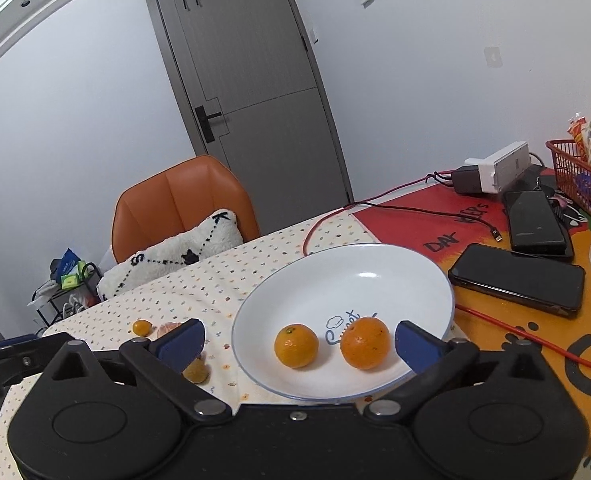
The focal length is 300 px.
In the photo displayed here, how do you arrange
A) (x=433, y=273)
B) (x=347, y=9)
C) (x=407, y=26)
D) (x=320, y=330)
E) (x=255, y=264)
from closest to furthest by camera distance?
(x=433, y=273)
(x=320, y=330)
(x=255, y=264)
(x=407, y=26)
(x=347, y=9)

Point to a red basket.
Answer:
[570, 167]

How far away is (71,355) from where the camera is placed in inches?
2.65

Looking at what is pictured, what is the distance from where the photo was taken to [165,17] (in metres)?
1.330

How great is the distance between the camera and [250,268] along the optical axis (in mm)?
460

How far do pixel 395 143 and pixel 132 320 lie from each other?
1186mm

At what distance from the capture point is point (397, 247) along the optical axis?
12.25 inches

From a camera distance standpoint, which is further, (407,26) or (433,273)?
(407,26)

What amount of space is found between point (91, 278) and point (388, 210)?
1.981 meters

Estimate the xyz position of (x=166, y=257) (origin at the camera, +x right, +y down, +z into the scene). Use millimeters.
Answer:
(-376, 48, 813)

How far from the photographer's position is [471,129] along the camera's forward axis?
28.23 inches

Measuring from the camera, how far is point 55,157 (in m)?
1.471

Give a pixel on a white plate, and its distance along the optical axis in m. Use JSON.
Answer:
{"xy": [410, 275], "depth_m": 0.286}

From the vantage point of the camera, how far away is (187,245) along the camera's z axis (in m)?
0.846

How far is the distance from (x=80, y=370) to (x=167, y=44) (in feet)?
6.446

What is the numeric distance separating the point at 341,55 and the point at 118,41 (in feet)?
4.573

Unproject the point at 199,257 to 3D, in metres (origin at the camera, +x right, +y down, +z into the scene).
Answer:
(-0.280, 0.049, 0.843)

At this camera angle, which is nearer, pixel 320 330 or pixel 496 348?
pixel 496 348

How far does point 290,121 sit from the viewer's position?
1770 millimetres
